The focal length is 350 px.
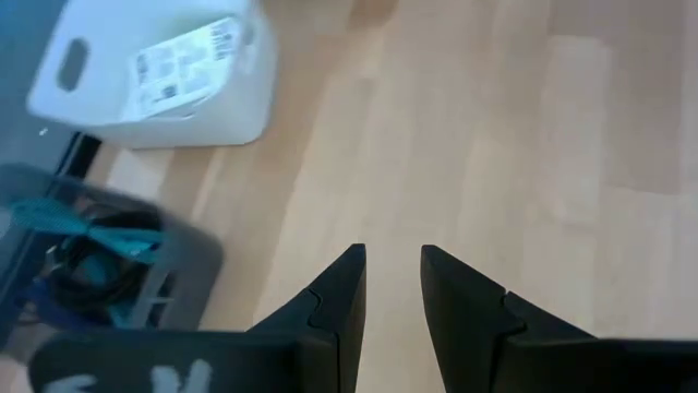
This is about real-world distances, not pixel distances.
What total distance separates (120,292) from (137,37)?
265 mm

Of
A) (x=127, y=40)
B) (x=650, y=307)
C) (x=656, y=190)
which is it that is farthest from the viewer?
(x=127, y=40)

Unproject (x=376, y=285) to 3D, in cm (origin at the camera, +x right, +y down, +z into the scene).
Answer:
(1.9, 6.4, 26.6)

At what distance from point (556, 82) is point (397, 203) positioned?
0.164 meters

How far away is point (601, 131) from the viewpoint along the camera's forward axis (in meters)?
0.265

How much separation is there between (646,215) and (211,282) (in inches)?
12.86

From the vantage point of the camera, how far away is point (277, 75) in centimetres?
35.4

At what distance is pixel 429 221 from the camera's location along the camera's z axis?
273 mm

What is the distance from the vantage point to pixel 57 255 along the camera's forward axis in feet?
0.984

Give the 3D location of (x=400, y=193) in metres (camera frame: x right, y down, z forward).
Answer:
(0.039, -0.005, 0.286)

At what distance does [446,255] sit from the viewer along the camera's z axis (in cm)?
9.7

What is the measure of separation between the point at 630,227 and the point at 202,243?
1.017ft

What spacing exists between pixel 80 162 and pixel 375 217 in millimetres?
325

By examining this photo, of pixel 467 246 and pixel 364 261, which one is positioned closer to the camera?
pixel 364 261

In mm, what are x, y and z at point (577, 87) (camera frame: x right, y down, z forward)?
(181, -90, 280)

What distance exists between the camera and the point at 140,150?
1.196 feet

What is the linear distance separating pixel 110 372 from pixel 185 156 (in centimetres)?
34.5

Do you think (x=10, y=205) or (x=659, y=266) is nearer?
(x=659, y=266)

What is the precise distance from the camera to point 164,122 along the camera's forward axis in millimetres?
298

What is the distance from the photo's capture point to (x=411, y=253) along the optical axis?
26.8 cm

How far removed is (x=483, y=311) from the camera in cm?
6.5

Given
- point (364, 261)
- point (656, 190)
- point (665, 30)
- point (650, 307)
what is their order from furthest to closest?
point (665, 30) → point (656, 190) → point (650, 307) → point (364, 261)

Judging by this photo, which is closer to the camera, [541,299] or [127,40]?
[541,299]
